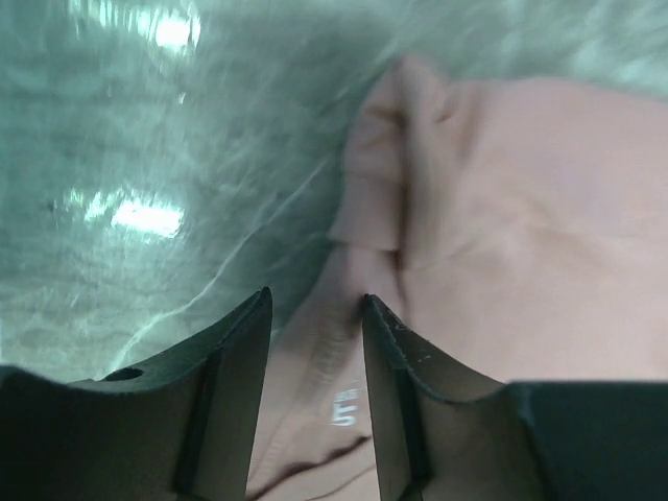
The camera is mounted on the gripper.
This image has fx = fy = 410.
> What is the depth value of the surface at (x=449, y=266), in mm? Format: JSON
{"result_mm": 172}
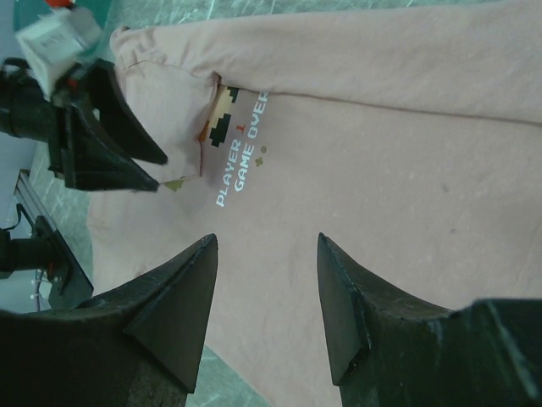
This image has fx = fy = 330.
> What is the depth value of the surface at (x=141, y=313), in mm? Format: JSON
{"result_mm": 70}
